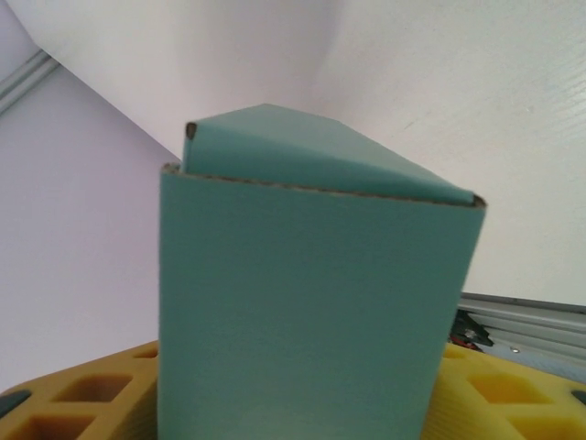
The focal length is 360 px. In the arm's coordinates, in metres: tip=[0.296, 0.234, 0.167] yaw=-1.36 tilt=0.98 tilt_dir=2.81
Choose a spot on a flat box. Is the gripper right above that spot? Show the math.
Flat box: pixel (310, 302)
Spot straight below the gripper: (542, 11)
Gap right in the image ≈ -0.005 m
Gap up in the image ≈ 0.043 m (measured in the arm's xy plane; from this camera angle, the point appears below the landing spot)
Image right, in the arm's axes = (cos(yaw), sin(yaw)) = (cos(-1.36), sin(-1.36)) = (0.209, -0.978)
Image up, in the arm's axes = (-sin(yaw), cos(yaw)) = (0.978, 0.209)
Move = gap right · image right + gap up · image up = -0.005 · (0.209, -0.978) + 0.043 · (0.978, 0.209) = (0.041, 0.014) m
New position = tip + move = (0.296, 0.234) + (0.041, 0.014) = (0.337, 0.248) m
Distance to move = √(0.041² + 0.014²) = 0.043 m
Lined up (within 0.02 m)? 0.043 ≥ 0.02, so no
